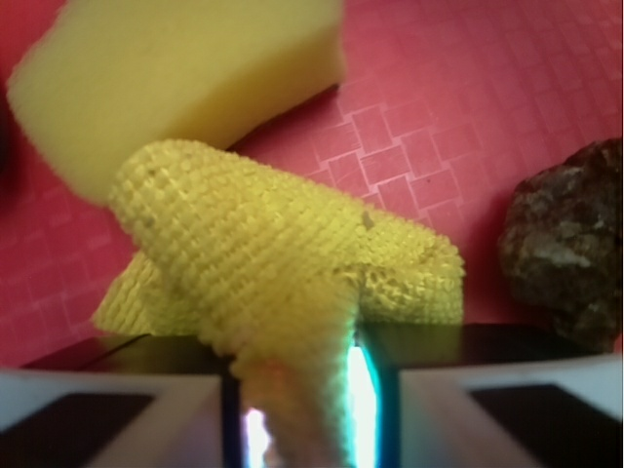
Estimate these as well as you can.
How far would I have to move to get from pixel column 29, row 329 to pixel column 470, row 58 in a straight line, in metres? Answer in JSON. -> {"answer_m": 0.155}
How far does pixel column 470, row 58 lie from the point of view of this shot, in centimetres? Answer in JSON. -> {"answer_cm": 9.3}
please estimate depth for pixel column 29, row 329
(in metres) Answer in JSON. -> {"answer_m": 0.088}
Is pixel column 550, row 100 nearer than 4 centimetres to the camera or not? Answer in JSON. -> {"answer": false}
